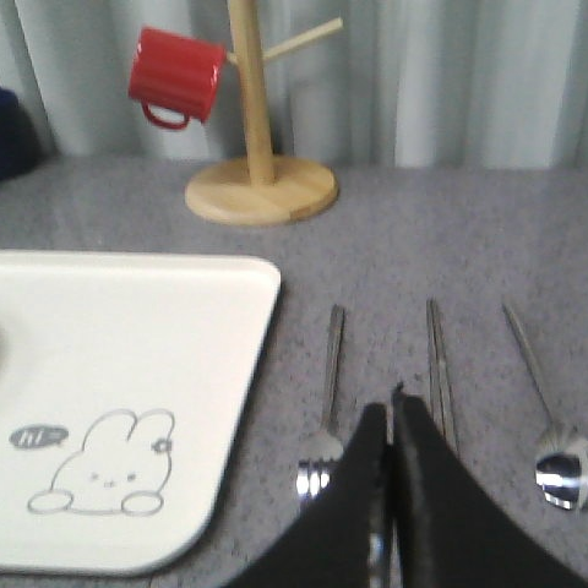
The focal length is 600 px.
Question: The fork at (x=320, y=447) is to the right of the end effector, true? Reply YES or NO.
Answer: NO

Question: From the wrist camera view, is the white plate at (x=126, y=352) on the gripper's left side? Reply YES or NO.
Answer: YES

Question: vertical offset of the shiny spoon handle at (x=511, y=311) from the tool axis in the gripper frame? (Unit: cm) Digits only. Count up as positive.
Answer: -10.9

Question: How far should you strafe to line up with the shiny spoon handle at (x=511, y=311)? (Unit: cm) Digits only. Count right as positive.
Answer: +9.0

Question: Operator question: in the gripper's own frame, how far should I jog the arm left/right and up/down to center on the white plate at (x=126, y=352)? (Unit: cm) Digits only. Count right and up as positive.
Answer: [-17.7, -11.7]

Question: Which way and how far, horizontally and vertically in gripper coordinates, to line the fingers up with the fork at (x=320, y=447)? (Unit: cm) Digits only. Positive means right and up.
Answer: [-3.9, -13.4]

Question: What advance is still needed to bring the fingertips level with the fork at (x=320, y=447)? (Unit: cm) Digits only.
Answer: 18.3

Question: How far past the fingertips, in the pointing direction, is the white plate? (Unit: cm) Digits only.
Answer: 26.5

